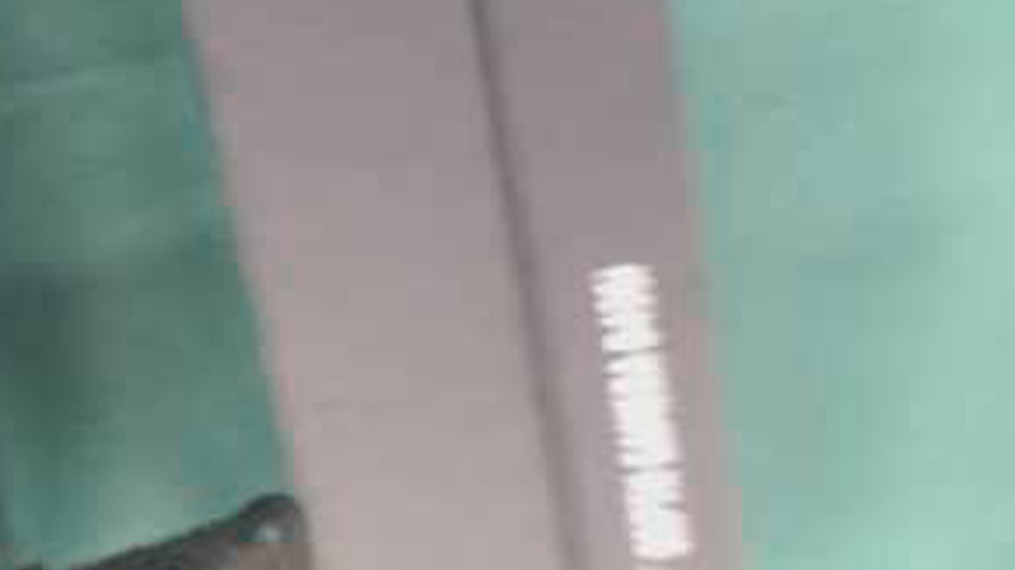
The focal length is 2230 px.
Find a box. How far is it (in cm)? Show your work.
Pixel: (463, 337)
Edges: (263, 323), (692, 224)
Apparent size = √((692 − 263)² + (323 − 224)²) = 440 px
Real size ≈ 5.0 cm
Depth = focal length × real size ÷ apparent size = 2230 × 5.0 ÷ 440 = 25.3 cm
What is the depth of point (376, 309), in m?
0.25
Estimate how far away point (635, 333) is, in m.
0.26
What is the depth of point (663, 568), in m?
0.27
